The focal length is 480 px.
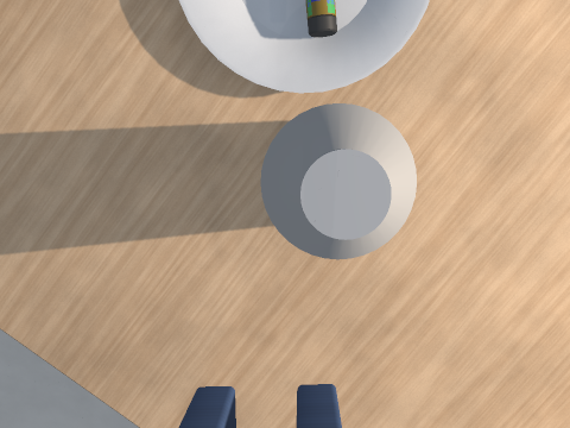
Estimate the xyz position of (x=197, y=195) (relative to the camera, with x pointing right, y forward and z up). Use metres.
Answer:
(-0.059, 0.328, 0.013)

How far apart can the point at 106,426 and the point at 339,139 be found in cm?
70.6

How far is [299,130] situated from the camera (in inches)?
7.66

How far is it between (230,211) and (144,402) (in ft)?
0.51

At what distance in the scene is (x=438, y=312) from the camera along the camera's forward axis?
0.33 m

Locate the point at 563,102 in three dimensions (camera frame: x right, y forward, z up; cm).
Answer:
(18.3, 30.4, 7.3)

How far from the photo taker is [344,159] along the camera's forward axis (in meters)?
0.15

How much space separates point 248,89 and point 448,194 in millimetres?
150

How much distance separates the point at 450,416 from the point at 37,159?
13.36 inches

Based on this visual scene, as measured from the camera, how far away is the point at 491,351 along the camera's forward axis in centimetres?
33.0

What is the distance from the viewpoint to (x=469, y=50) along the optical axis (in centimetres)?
30.3

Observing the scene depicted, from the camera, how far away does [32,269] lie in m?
0.34

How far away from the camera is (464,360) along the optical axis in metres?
0.33

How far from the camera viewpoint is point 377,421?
0.34 m
